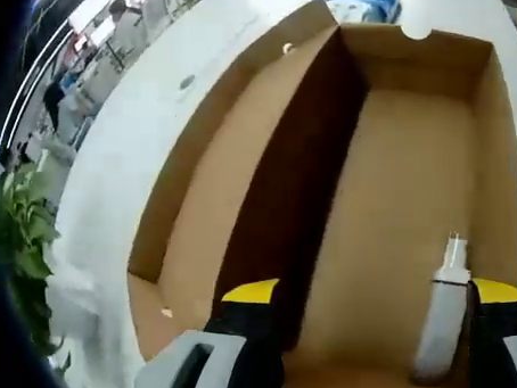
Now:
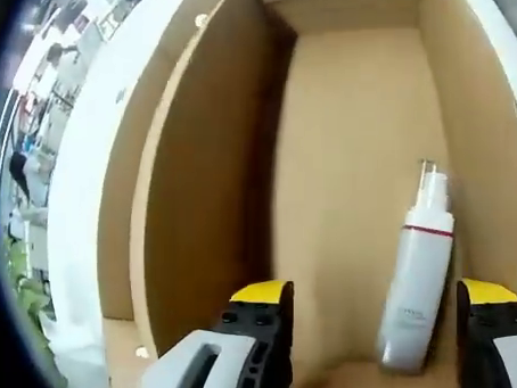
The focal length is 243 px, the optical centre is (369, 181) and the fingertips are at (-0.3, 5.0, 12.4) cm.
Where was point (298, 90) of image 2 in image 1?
[364, 137]
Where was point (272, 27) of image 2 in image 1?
[352, 75]
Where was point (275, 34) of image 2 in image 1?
[352, 81]
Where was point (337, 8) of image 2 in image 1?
[408, 73]
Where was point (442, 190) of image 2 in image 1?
[462, 253]
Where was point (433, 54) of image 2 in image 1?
[478, 134]
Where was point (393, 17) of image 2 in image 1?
[452, 90]
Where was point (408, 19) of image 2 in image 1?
[463, 94]
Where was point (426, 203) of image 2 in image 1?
[450, 263]
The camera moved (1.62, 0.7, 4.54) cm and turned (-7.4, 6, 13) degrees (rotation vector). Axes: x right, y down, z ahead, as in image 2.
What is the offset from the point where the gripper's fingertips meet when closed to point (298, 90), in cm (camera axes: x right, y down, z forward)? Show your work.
Match in image 1: (364, 137)
Lens distortion: too large to triangulate
Depth by eye ≈ 18.4 cm
Right of the camera ≈ -5.8 cm
Down from the camera ≈ -7.5 cm
From the fingertips = (right, down, depth) − fingertips = (-5.8, -7.5, 18.4) − (-0.3, 5.0, 12.4) = (-5.5, -12.5, 6.0) cm
Between the fingers? no
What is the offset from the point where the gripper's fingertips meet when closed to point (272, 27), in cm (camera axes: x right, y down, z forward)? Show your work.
Match in image 1: (352, 75)
Lens distortion: too large to triangulate
Depth by eye ≈ 18.4 cm
Right of the camera ≈ -9.2 cm
Down from the camera ≈ -14.7 cm
From the fingertips = (right, down, depth) − fingertips = (-9.2, -14.7, 18.4) − (-0.3, 5.0, 12.4) = (-8.9, -19.7, 6.0) cm
Between the fingers? no
